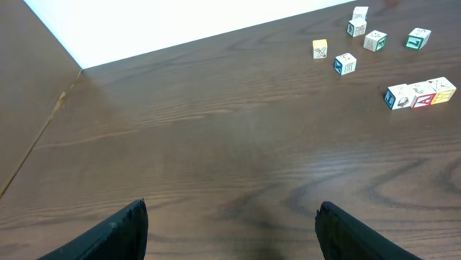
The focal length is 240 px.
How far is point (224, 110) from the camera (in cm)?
50.5
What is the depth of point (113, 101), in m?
0.629
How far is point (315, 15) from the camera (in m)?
0.662
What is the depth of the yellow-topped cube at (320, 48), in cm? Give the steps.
Actual size ≈ 3.9 cm
Edges: (320, 40), (320, 58)
Size in the image = 58 - 40 = 18 px
Distance = focal length * actual size / size in the image = 240 * 3.9 / 18 = 52.0 cm
